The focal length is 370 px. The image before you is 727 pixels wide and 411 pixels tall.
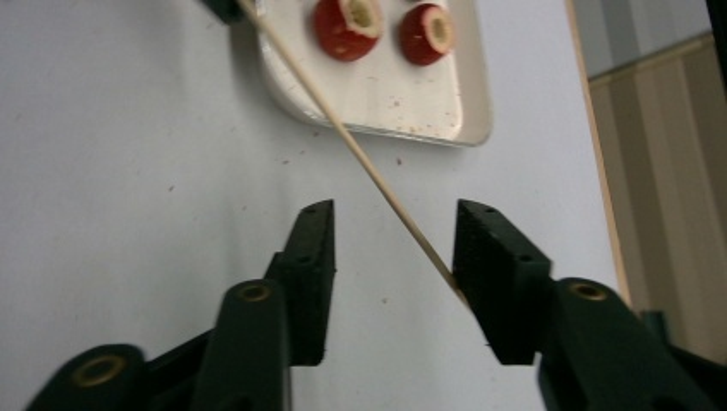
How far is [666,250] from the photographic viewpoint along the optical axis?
1.120 meters

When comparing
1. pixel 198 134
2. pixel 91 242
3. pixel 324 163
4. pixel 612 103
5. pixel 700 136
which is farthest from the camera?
pixel 612 103

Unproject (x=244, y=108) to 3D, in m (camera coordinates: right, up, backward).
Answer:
(-0.046, 0.037, -0.144)

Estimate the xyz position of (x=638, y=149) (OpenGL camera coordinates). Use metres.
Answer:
(0.880, 0.176, -1.179)

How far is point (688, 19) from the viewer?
42.75 inches

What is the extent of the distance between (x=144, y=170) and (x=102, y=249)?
2.7 cm

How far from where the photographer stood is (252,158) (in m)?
0.143

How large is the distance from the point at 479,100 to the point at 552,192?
0.127 m

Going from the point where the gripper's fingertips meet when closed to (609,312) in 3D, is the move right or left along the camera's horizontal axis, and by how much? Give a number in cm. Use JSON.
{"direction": "right", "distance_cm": 3.1}

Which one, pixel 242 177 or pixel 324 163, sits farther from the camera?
pixel 324 163

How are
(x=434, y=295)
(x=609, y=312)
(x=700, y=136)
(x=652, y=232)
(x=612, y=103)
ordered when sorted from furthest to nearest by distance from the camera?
(x=612, y=103) → (x=652, y=232) → (x=700, y=136) → (x=434, y=295) → (x=609, y=312)

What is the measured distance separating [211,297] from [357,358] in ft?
0.223

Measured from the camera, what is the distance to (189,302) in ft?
0.395

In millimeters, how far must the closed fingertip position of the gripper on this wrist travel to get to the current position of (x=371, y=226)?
64

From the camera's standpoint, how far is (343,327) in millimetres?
157

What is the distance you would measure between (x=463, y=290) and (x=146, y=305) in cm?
9.4

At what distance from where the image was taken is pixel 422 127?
0.207 metres

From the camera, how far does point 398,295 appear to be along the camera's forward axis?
0.180m

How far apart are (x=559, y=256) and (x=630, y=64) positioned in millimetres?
1249

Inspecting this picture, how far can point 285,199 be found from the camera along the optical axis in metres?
0.149

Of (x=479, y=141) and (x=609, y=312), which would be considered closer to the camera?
(x=609, y=312)

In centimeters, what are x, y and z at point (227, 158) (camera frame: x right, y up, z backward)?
(-5.0, 1.7, -13.6)

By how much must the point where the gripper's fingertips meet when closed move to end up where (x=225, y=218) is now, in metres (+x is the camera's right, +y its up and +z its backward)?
(-0.058, 0.002, -0.020)

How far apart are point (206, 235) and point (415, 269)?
10.4cm

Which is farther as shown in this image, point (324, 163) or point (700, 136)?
point (700, 136)

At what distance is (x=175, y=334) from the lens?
0.116 m

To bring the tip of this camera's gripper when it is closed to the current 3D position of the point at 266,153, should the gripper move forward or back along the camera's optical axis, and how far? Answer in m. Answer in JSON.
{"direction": "forward", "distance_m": 0.035}
